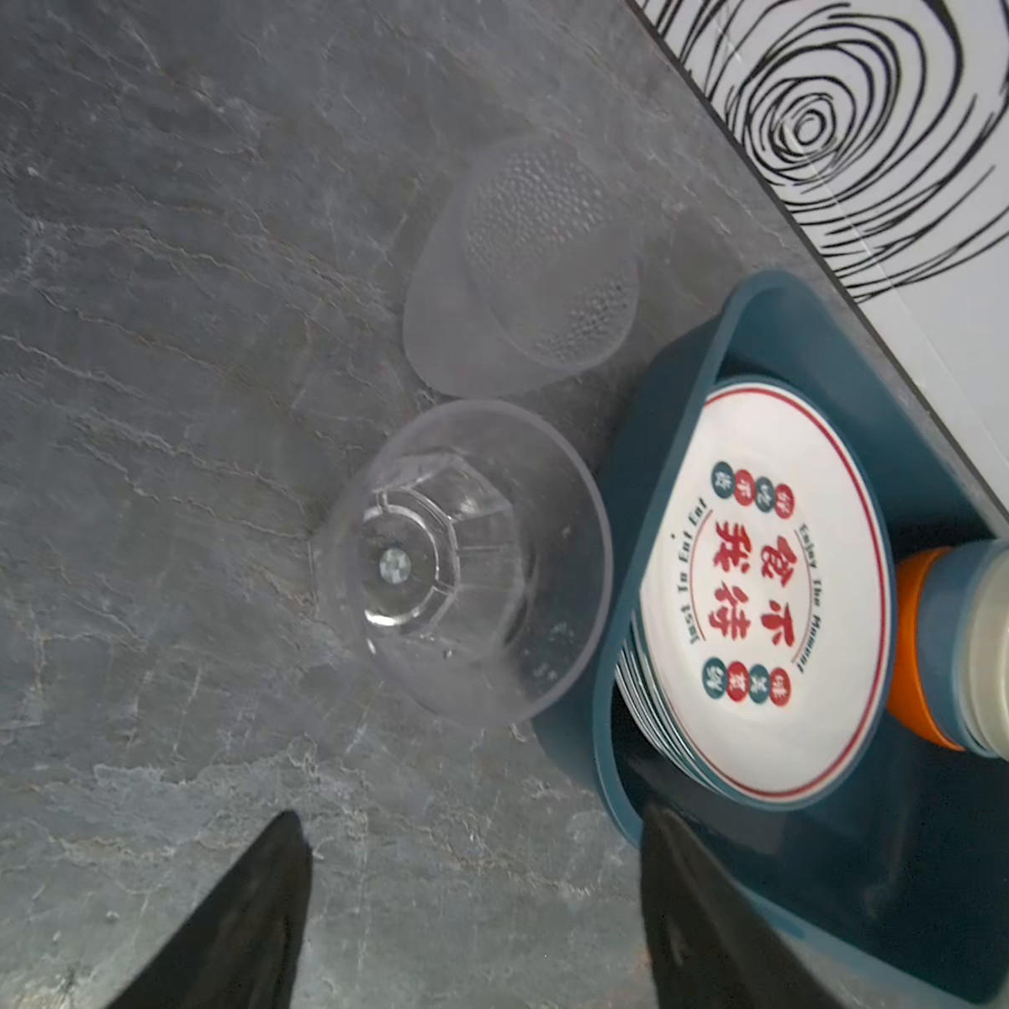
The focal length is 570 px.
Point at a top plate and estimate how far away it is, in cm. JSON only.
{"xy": [767, 594], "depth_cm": 30.4}
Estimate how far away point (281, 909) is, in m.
0.080
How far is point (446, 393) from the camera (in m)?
0.251
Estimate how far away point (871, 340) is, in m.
0.444
